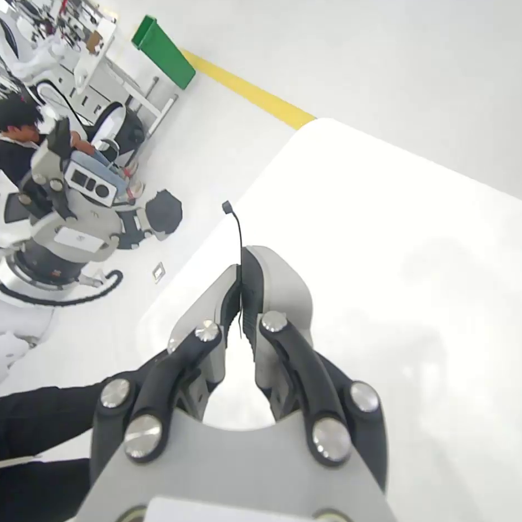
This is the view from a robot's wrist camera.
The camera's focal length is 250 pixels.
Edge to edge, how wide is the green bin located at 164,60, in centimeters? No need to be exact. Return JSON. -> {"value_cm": 22}
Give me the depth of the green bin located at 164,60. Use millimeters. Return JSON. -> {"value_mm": 2053}
